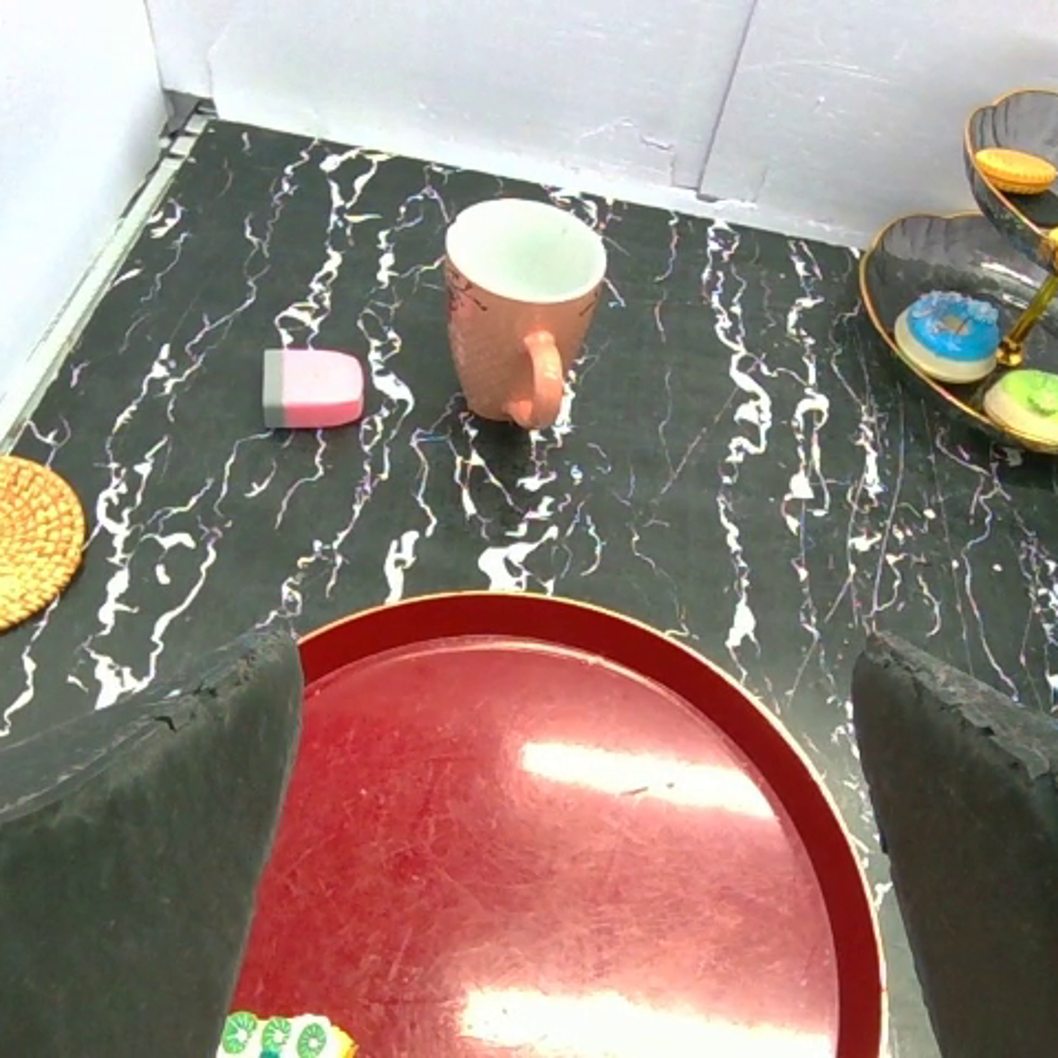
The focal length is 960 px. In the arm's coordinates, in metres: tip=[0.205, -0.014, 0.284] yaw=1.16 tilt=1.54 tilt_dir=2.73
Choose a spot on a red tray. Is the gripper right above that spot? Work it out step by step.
Red tray: pixel (563, 882)
Where the gripper would land: (452, 1013)
Offset right in the picture ≈ 0.041 m
Offset up in the picture ≈ 0.051 m
Picture right, in the arm's axes = (cos(yaw), sin(yaw)) = (cos(1.16), sin(1.16)) = (0.399, 0.917)
Picture up, in the arm's axes = (-sin(yaw), cos(yaw)) = (-0.917, 0.399)
Move = offset right × picture right + offset up × picture up = 0.041 × (0.399, 0.917) + 0.051 × (-0.917, 0.399) = (-0.030, 0.058) m
Goal = tip + move = (0.205, -0.014) + (-0.030, 0.058) = (0.175, 0.044) m
Distance to move = √((-0.030)² + 0.058²) = 0.065 m
Lined up (within 0.02 m)? 0.065 ≥ 0.02, so no
